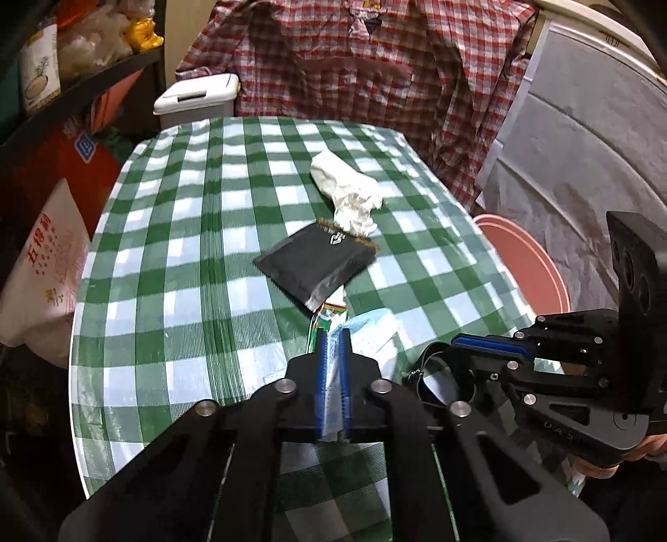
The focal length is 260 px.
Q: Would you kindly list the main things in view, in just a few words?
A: Table, crumpled tissue, black packet, face mask, plaid shirt, basin, lidded bin
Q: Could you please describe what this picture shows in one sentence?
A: A black gripper reaches over a table with a checked cloth, where a few small items lie in the middle and household things surround it.
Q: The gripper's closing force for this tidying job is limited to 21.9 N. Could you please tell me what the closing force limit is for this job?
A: The closing force limit is 21.9 N.
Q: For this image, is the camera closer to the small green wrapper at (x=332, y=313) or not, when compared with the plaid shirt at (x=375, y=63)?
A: Yep
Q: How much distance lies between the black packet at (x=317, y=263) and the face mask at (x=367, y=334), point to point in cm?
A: About 8.3 cm
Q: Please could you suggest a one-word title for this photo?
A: Tabletop
